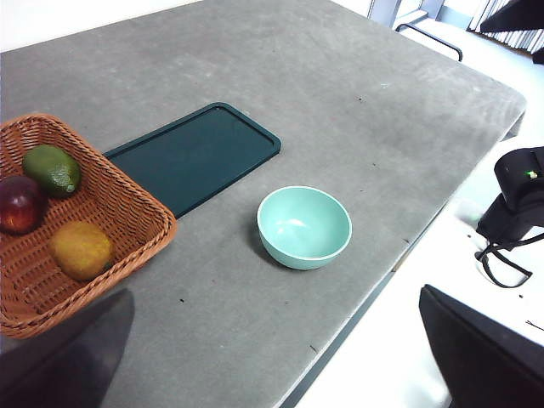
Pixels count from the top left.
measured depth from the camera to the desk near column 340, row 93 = 31.4 inches
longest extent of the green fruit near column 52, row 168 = 2.9 inches
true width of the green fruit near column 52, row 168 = 2.0 inches
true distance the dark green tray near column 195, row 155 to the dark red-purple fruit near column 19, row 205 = 9.8 inches
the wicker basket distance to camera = 18.5 inches
